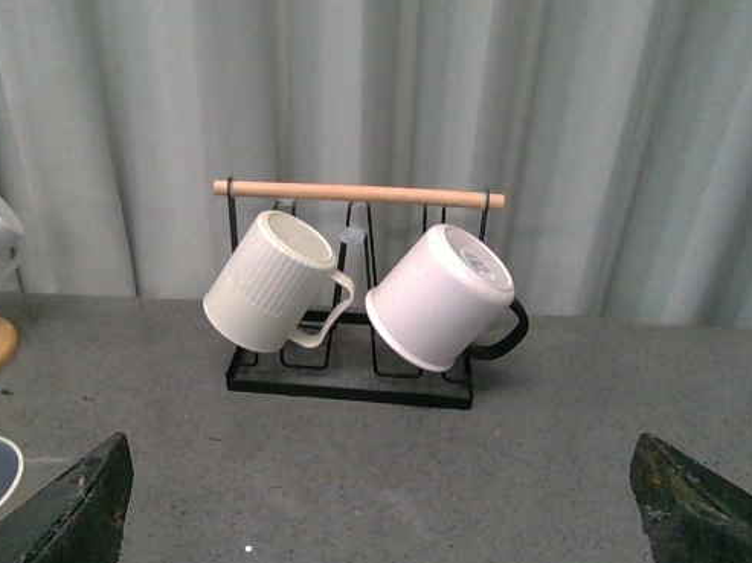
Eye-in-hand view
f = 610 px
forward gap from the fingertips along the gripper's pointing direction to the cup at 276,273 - 35.2 cm
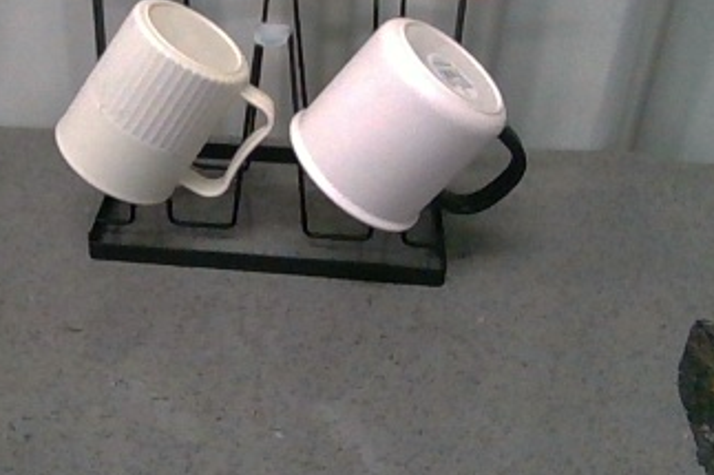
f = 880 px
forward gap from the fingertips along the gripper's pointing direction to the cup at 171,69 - 35.2 cm
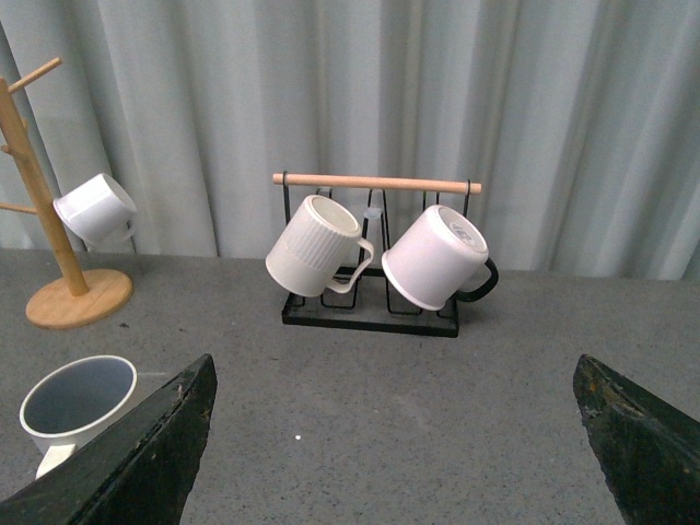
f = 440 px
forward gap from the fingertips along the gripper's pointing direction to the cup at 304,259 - 35.2 cm
